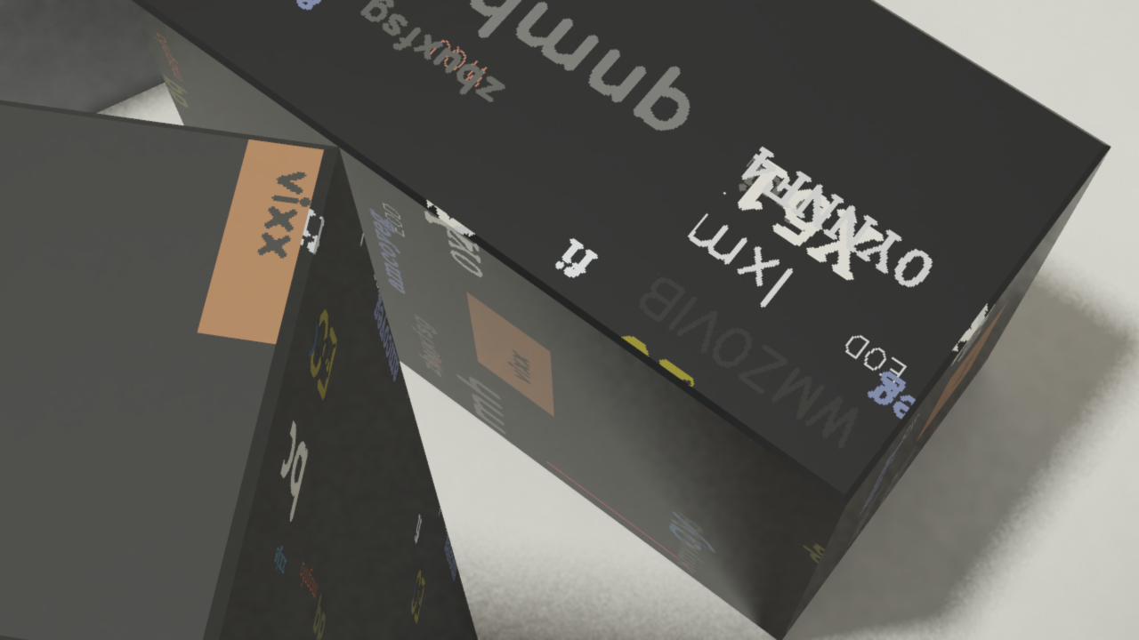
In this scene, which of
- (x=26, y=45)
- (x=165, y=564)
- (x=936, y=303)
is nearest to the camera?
(x=165, y=564)

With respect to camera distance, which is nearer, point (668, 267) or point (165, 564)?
point (165, 564)

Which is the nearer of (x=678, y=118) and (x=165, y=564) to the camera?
(x=165, y=564)

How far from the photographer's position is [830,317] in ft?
0.709

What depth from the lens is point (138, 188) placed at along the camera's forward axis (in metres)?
0.118

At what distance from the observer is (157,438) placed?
4.35 inches

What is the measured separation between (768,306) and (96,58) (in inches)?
5.87

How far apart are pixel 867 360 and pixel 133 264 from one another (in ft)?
0.391

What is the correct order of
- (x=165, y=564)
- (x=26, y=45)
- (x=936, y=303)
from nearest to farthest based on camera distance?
1. (x=165, y=564)
2. (x=936, y=303)
3. (x=26, y=45)

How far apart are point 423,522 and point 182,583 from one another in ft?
0.269

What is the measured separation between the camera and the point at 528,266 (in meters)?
0.219

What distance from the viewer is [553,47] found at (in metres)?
0.232

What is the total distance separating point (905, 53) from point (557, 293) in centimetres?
5.9

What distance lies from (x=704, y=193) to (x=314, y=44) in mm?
57

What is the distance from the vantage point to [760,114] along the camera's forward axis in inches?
8.96

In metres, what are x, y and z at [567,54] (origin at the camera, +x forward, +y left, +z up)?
(0.232, 0.000, 0.036)

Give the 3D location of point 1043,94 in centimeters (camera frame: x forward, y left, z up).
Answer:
(31.9, -8.9, 4.2)

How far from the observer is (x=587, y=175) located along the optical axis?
0.224 meters

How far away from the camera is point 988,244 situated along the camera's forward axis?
0.220 meters

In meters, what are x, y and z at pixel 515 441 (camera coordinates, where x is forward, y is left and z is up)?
(0.289, 0.009, -0.021)

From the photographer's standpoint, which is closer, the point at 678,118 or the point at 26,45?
the point at 678,118

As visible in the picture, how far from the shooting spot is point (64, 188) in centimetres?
11.8
